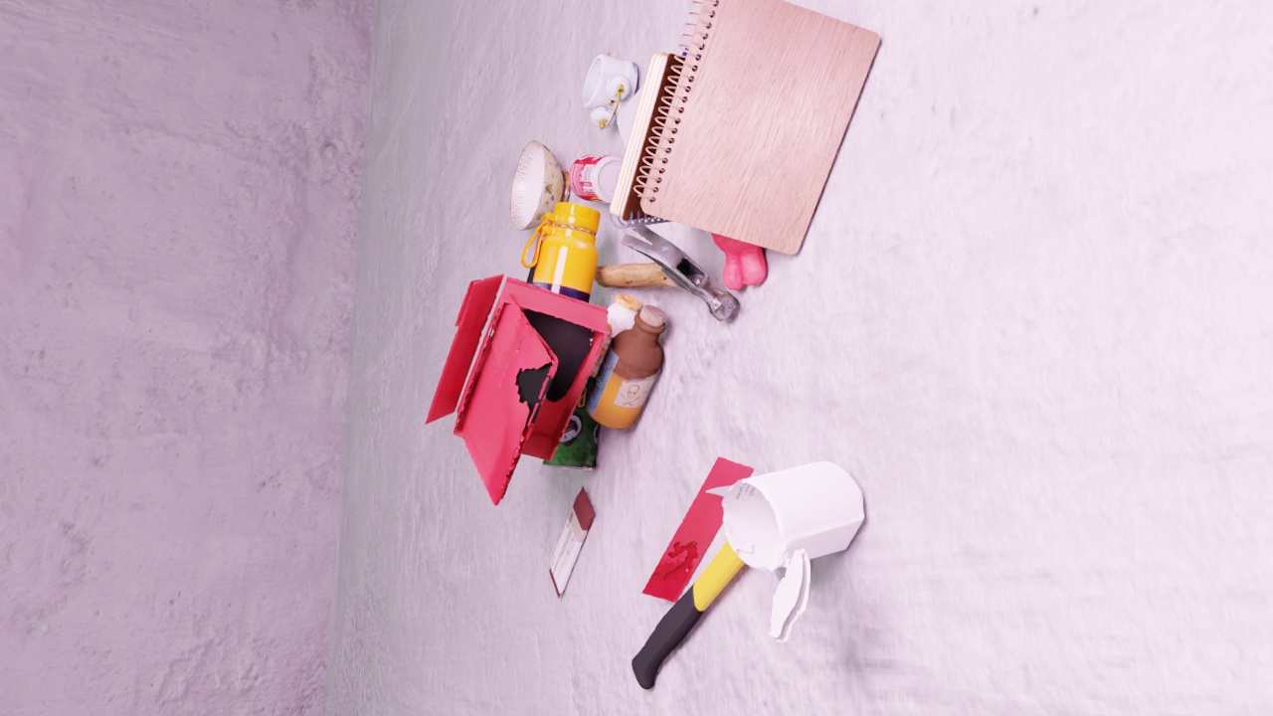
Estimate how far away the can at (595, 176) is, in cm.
125.1
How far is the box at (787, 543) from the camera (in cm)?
73.1
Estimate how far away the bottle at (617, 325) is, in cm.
115.8
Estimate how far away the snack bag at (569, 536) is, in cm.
125.9
